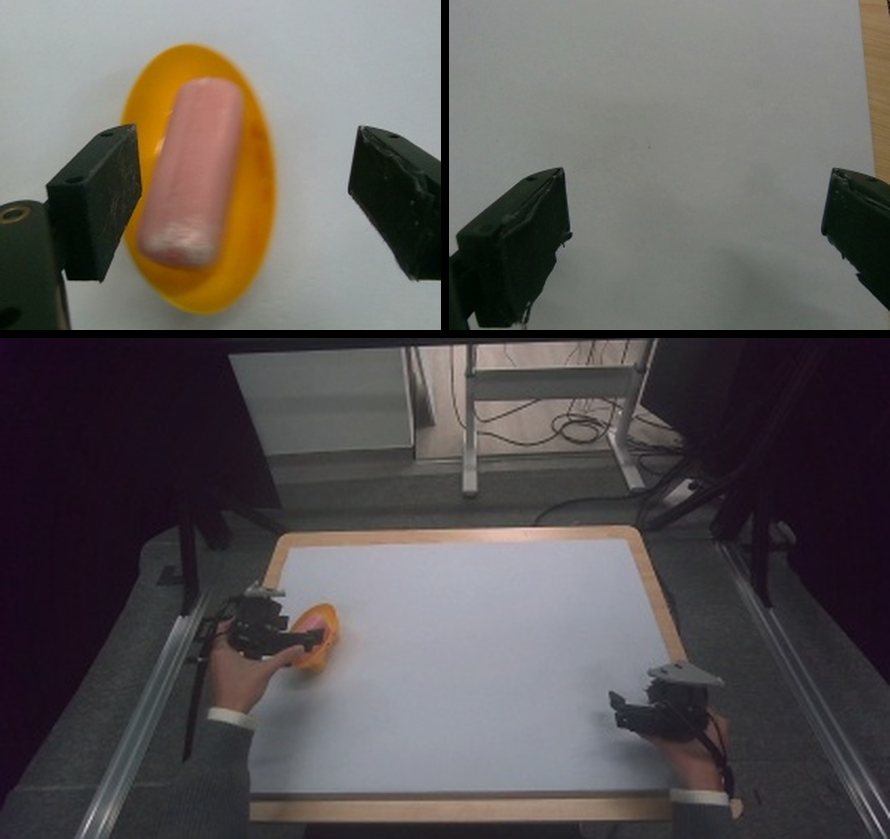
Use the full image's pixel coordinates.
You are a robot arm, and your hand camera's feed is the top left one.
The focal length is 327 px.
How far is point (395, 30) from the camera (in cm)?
26.3
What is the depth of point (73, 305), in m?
0.170
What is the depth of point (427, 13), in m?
0.274
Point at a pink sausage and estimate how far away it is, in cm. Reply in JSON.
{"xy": [197, 171], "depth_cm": 12.1}
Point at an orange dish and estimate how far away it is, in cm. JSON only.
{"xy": [257, 200], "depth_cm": 15.6}
